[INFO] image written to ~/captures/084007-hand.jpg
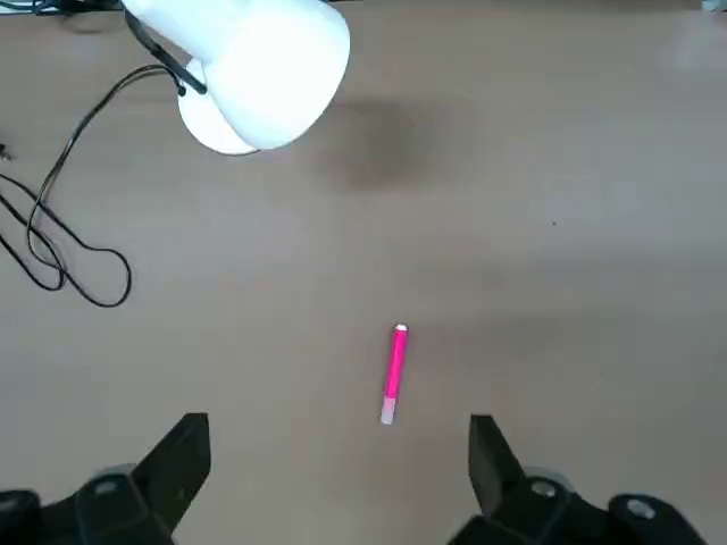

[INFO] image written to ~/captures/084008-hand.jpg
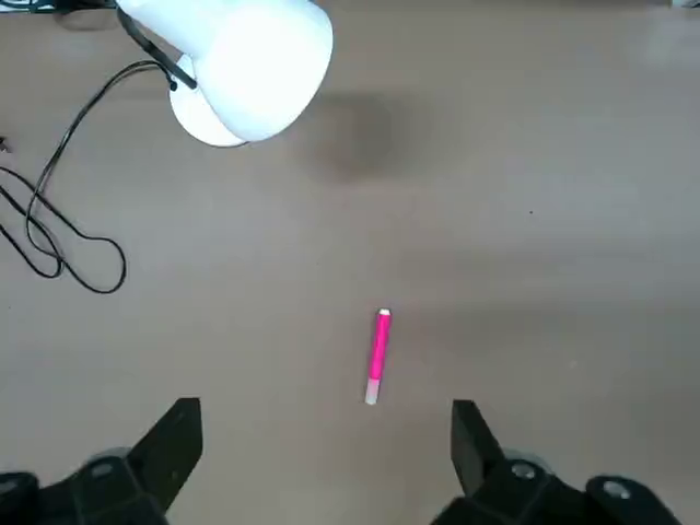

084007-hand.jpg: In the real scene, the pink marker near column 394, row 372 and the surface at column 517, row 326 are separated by 0.17m, point to point.
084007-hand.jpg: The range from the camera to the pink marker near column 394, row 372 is 0.58m.
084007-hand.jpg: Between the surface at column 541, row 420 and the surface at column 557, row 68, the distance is 0.46m.
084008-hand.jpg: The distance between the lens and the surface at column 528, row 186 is 0.58m.
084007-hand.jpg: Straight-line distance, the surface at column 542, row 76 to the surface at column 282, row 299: 0.44m.
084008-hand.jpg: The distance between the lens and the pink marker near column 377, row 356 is 0.58m.
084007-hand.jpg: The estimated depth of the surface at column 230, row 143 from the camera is 0.56m.
